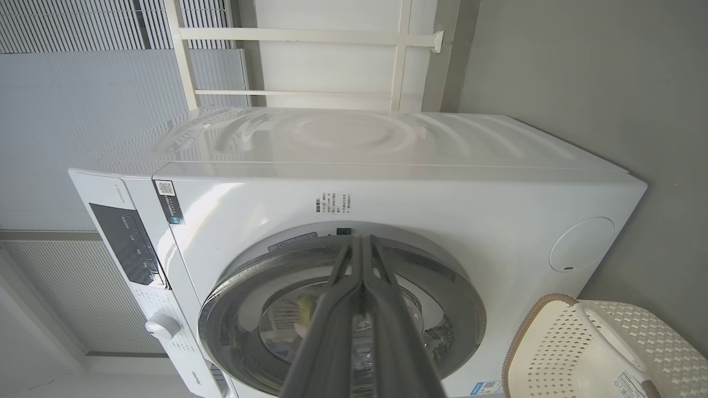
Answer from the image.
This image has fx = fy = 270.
estimated depth of pixel (640, 262):
0.369 m.
pixel (496, 345) observed depth:
0.494 m.
measured distance pixel (640, 262) to pixel (496, 345):
0.267 m.
viewer distance to pixel (203, 214):
0.353 m.
pixel (246, 134) vs pixel (209, 303) nearer camera:
Pixel (209, 303).
shallower of pixel (445, 320) and pixel (139, 63):
Pixel (445, 320).
